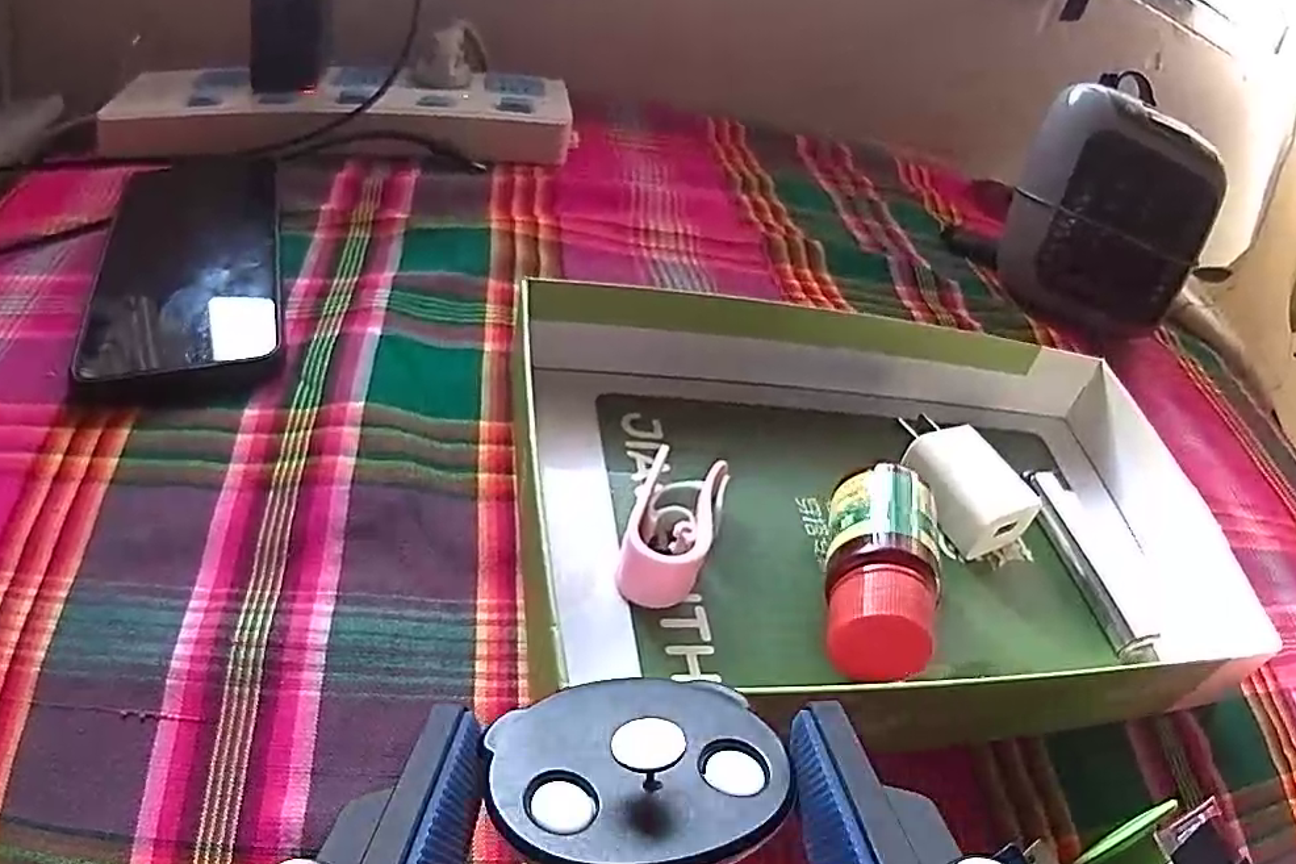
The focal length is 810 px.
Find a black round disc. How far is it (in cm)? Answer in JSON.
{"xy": [635, 780], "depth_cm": 11.0}
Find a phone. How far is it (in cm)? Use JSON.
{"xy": [183, 311], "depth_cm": 24.3}
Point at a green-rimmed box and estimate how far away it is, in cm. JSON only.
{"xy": [797, 395], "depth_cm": 28.9}
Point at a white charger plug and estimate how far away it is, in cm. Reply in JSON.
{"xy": [986, 506], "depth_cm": 23.8}
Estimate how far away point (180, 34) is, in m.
0.393
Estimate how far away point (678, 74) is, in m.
0.471
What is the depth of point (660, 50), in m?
0.458
